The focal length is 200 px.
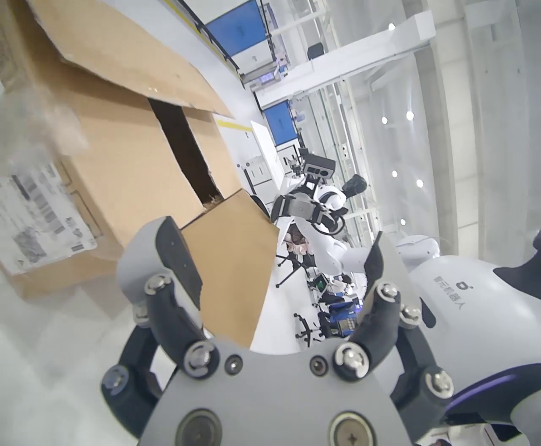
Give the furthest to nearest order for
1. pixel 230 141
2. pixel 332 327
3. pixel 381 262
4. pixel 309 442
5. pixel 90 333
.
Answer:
pixel 332 327
pixel 230 141
pixel 90 333
pixel 381 262
pixel 309 442

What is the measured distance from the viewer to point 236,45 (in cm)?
383.2

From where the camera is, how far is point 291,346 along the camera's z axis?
2.836 m

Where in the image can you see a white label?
[38,220]

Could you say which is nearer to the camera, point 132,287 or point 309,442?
point 309,442

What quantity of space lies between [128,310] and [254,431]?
1.051 ft

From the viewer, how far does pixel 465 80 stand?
3121mm

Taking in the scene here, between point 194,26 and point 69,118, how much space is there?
4.197 metres

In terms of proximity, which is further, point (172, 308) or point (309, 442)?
point (172, 308)

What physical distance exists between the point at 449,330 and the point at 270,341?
237.6cm

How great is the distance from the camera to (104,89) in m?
0.149

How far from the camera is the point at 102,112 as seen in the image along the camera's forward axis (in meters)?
0.143

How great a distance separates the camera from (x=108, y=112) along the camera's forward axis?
0.148 meters

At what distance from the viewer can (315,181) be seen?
1.458 feet

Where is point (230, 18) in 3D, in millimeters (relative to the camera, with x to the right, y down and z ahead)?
(-755, -3325, 3060)

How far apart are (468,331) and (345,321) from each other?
433.5 cm

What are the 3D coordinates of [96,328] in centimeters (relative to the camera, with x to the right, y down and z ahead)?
(-21.9, 12.8, 23.2)

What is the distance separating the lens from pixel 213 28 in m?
3.163
